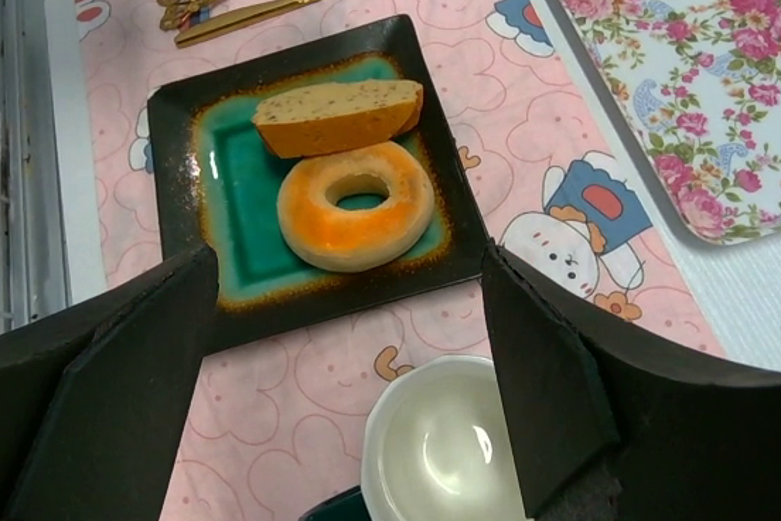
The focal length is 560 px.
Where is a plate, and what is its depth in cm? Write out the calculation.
Position in the image: (220, 180)
Edge pixels: (160, 230), (454, 141)
Apparent size = √((454 − 160)² + (230 − 141)²) = 307 px
Real size ≈ 20.7 cm
Distance from the camera = focal length × real size / apparent size = 560 × 20.7 / 307 = 37.8 cm
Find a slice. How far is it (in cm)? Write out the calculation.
Position in the image: (326, 118)
Edge pixels: (257, 128), (420, 105)
Apparent size = √((420 − 257)² + (128 − 105)²) = 165 px
Real size ≈ 10.1 cm
Distance from the camera = focal length × real size / apparent size = 560 × 10.1 / 165 = 34.3 cm
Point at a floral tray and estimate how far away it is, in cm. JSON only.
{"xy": [709, 60], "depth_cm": 38.7}
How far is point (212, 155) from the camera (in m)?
0.40
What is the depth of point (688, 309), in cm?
33.1
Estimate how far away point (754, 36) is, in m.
0.39
